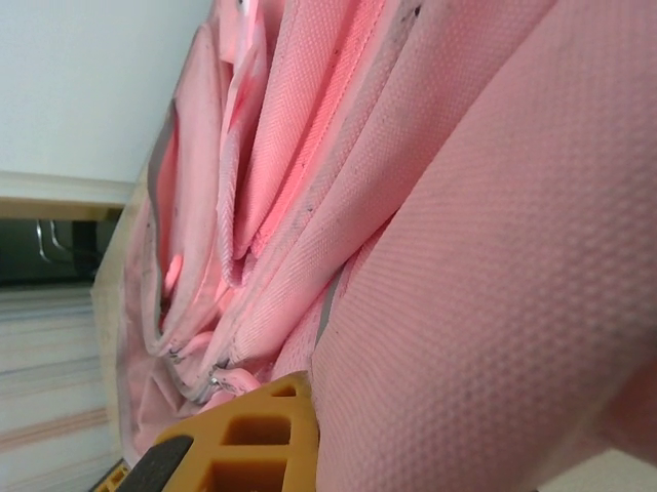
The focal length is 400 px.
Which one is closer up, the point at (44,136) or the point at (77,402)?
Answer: the point at (44,136)
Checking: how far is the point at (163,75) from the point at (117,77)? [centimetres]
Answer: 5.5 cm
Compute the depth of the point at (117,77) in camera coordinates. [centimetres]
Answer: 49.6 cm
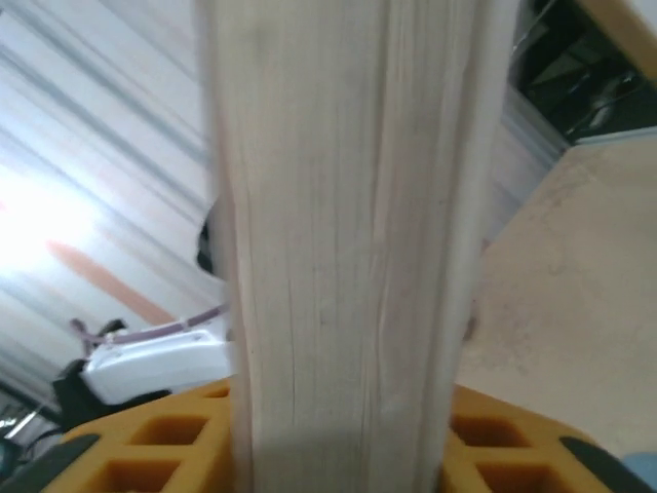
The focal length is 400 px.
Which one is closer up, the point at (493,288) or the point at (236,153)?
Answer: the point at (236,153)
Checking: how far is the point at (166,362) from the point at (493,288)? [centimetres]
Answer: 54.3 cm
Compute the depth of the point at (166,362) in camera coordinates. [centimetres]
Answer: 35.3 cm
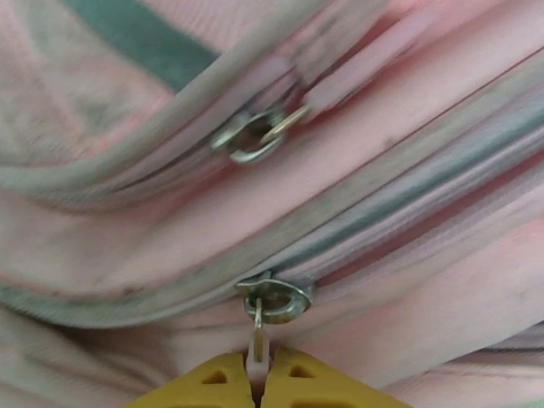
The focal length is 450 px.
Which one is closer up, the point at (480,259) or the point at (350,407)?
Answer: the point at (350,407)
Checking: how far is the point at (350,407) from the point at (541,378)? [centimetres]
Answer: 6.4 cm
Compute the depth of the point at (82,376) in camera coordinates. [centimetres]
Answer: 10.6 cm
